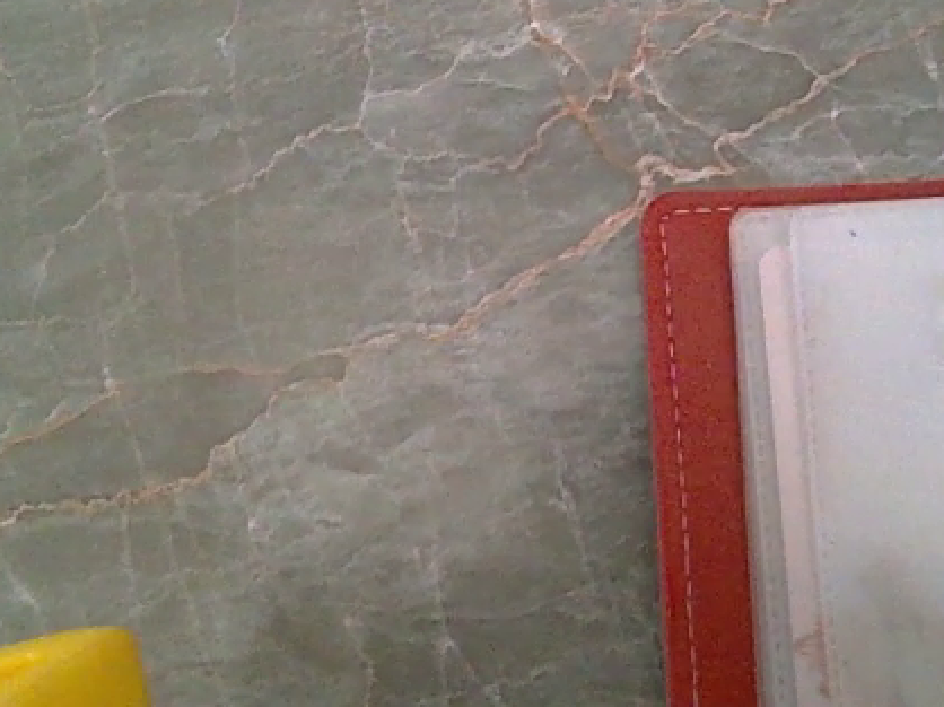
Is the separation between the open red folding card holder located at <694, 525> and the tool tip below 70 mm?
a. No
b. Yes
b
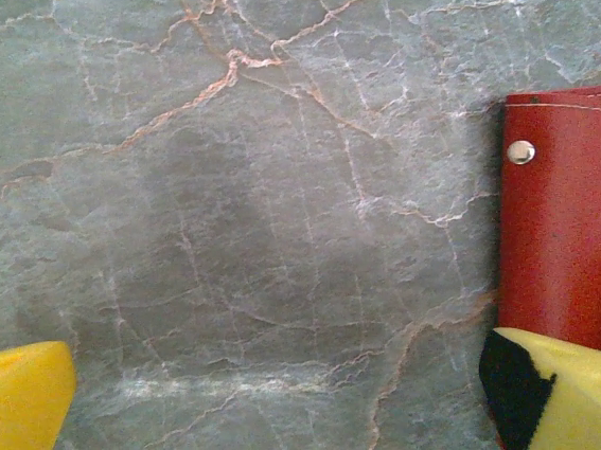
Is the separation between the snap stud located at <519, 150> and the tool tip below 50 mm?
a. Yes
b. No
b
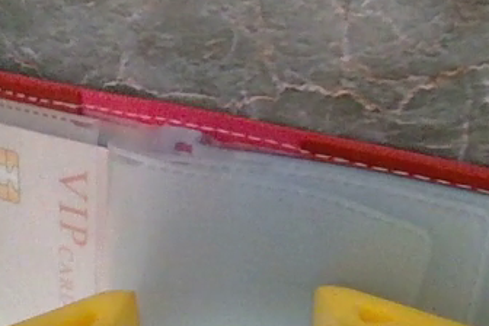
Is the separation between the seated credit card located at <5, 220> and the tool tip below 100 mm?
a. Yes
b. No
a
